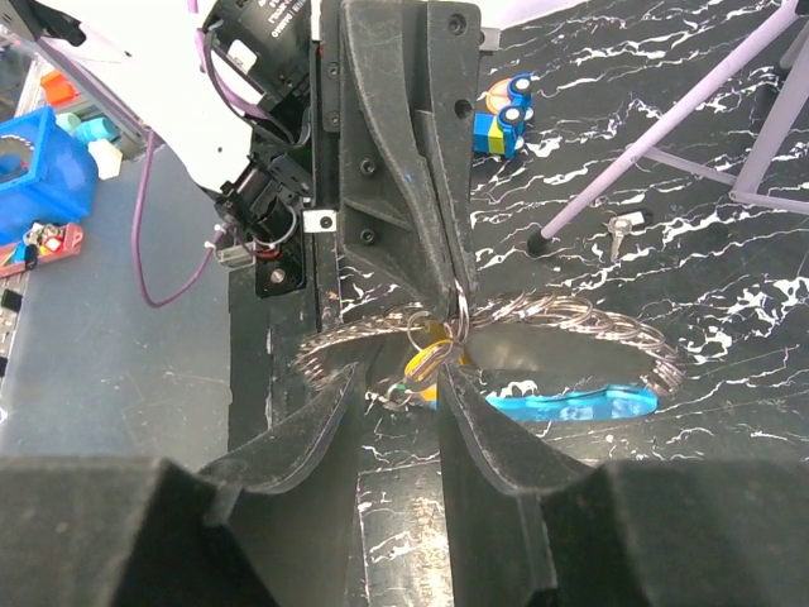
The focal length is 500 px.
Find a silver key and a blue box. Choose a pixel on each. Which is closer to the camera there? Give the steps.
Silver key: at (620, 226), depth: about 55.2 cm
Blue box: at (54, 192), depth: about 76.1 cm
Comparison: 55.2 < 76.1
Closer to the camera: silver key
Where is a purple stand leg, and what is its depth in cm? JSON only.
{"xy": [774, 30], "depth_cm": 33.3}
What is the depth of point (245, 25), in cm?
24.3
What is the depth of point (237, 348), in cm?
63.0
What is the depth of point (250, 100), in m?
0.317
